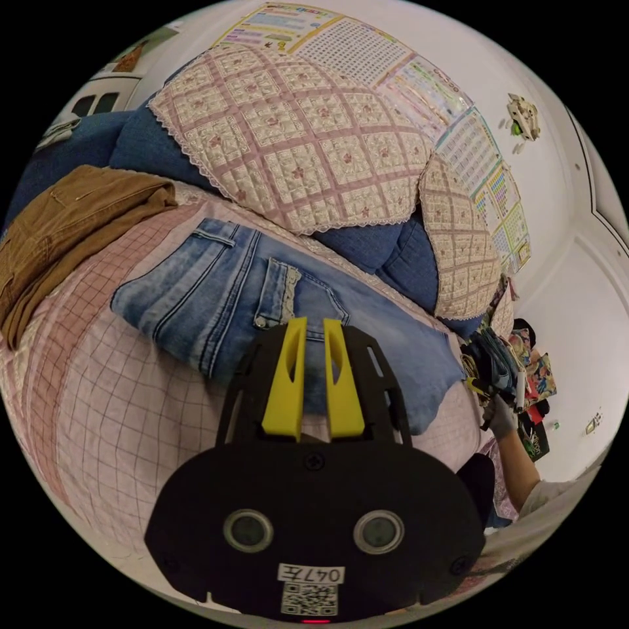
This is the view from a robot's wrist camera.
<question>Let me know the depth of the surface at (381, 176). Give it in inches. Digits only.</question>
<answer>21.3</answer>
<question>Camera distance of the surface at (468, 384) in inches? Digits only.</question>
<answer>26.9</answer>
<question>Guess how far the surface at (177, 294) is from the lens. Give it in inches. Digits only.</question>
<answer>7.4</answer>
